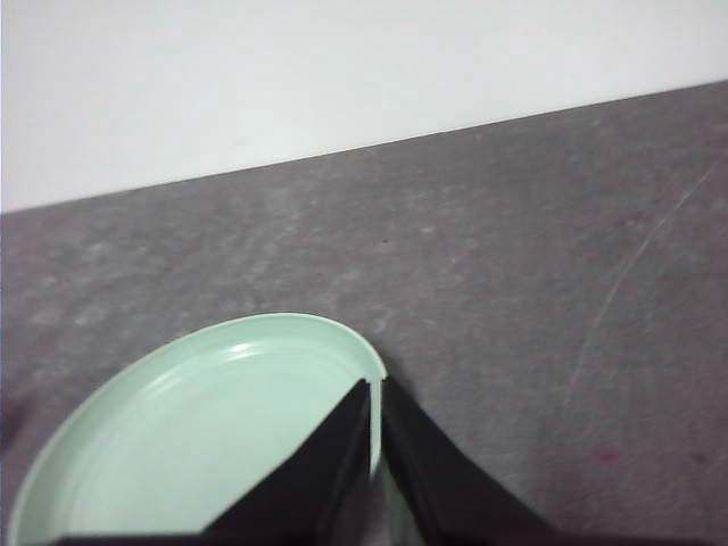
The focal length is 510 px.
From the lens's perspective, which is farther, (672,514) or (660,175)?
(660,175)

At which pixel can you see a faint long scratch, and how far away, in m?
[620,278], 0.347 m

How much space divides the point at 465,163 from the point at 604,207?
0.193 metres

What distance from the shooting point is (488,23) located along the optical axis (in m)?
0.626

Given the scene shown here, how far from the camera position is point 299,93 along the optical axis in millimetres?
700

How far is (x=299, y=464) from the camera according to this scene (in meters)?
0.083

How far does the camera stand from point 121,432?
1.038ft

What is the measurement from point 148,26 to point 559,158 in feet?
1.805

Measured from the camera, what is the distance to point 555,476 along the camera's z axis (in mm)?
235

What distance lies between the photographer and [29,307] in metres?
0.522

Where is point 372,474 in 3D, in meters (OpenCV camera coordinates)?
(0.000, 0.095, 0.240)

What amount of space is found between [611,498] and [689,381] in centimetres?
8.4

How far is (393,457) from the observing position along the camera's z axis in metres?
0.100

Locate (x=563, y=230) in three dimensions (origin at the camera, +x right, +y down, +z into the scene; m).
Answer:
(0.154, -0.033, 0.415)

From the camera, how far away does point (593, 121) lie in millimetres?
608

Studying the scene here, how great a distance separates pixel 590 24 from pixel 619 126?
13.8 cm

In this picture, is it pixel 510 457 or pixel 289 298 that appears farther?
pixel 289 298

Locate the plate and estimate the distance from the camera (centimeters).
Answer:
(195, 438), 30.6 centimeters

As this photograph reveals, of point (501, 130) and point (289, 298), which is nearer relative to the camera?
point (289, 298)
